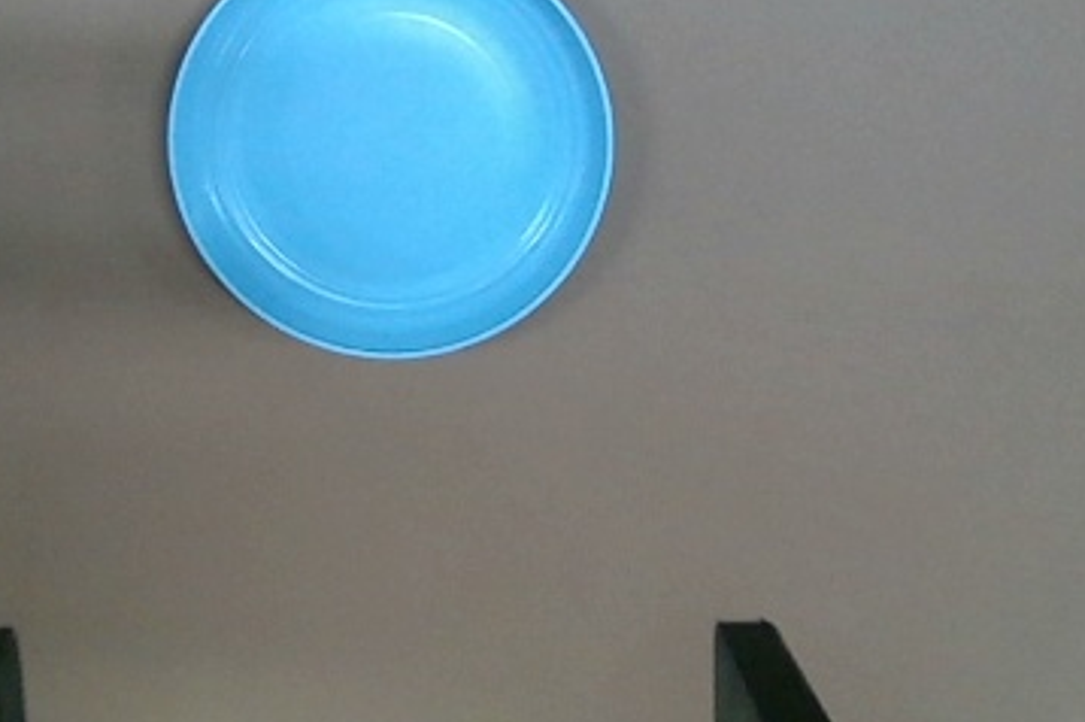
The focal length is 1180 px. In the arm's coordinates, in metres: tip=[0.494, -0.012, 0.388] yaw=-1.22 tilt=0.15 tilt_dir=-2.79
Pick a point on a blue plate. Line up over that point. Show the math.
Blue plate: pixel (392, 104)
Where the gripper would land: (415, 125)
Error right in the picture ≈ -0.010 m
Error up in the picture ≈ 0.009 m
Picture right, in the arm's axes = (cos(yaw), sin(yaw)) = (cos(-1.22), sin(-1.22)) = (0.344, -0.939)
Picture up, in the arm's axes = (-sin(yaw), cos(yaw)) = (0.939, 0.344)
Move = error right × picture right + error up × picture up = -0.010 × (0.344, -0.939) + 0.009 × (0.939, 0.344) = (0.005, 0.012) m
New position = tip + move = (0.494, -0.012) + (0.005, 0.012) = (0.499, 0.000) m
Length of the move = √(0.005² + 0.012²) = 0.013 m
Lined up before the move (within 0.02 m)? 0.013 < 0.02, so yes
